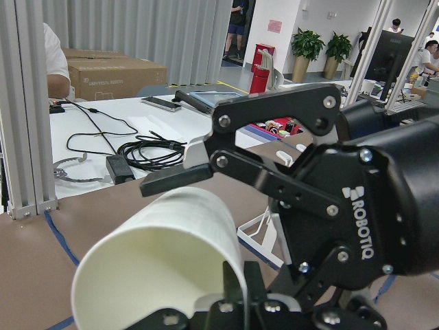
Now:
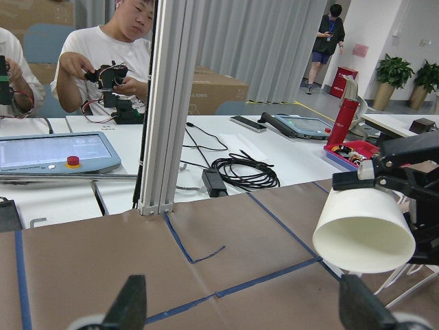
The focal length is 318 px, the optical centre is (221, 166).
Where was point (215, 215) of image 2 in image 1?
[112, 205]
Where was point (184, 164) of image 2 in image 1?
[84, 154]
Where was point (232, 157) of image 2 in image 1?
[140, 139]
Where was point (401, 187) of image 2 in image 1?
moved
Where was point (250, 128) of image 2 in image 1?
[163, 108]
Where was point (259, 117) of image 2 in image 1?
[173, 96]
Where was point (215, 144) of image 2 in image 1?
[123, 128]
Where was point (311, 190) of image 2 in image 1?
hidden
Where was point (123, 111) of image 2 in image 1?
hidden
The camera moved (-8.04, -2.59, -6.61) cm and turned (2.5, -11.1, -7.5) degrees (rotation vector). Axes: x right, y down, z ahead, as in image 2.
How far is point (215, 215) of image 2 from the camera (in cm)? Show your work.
Same point in image 1: (112, 205)
Lens distortion: small
Without the rotation = (112, 205) rotated by (-2.5, 11.1, 7.5) degrees = (172, 207)
Parallax in x = 172 − 215 = -43 px
Pixels from centre = 172 − 221 = -49 px
Depth = (focal length × move right − pixels from centre × move ahead) ÷ parallax = (318 × (-8.04) − (-49) × (-6.61)) ÷ (-43) = (-2556.72 − 323.89) ÷ (-43) = -2880.61 ÷ (-43) = 67.0 cm
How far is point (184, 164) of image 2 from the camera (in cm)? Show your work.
Same point in image 1: (84, 154)
Lens distortion: small
Without the rotation = (84, 154) rotated by (-2.5, 11.1, 7.5) degrees = (154, 155)
Parallax in x = 154 − 184 = -30 px
Pixels from centre = 154 − 221 = -67 px
Depth = (focal length × move right − pixels from centre × move ahead) ÷ parallax = (318 × (-8.04) − (-67) × (-6.61)) ÷ (-30) = (-2556.72 − 442.87) ÷ (-30) = -2999.59 ÷ (-30) = 100.0 cm
